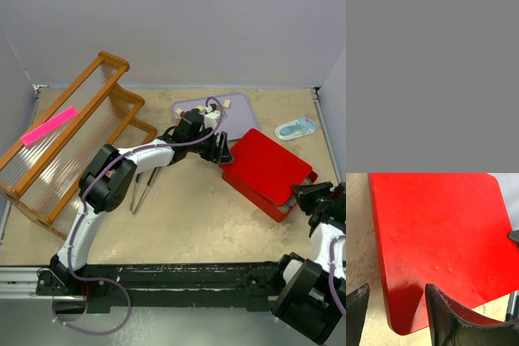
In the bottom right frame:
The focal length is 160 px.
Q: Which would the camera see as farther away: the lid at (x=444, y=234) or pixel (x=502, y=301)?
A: Pixel (x=502, y=301)
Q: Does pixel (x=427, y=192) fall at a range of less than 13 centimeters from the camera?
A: No
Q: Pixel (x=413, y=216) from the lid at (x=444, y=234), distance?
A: 4.2 centimeters
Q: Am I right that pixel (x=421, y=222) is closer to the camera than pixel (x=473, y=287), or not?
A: Yes
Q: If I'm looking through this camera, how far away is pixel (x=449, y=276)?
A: 17.5 centimeters
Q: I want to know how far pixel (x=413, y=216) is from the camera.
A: 16.2 centimeters
